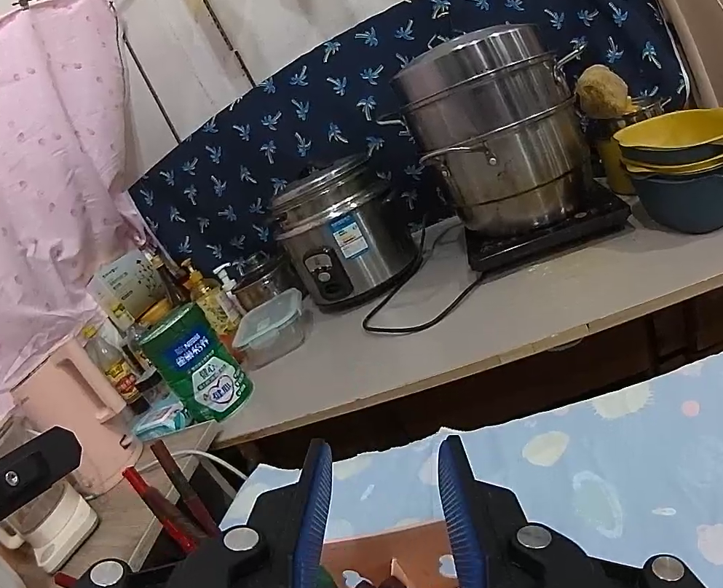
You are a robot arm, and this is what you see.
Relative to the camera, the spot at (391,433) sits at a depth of 67 cm.
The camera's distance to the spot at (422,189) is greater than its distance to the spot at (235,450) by 38 cm.
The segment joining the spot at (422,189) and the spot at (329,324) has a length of 41 cm.
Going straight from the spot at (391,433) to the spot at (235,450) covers 25 cm.
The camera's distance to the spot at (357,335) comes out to 76 cm.
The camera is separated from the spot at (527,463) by 37 cm.
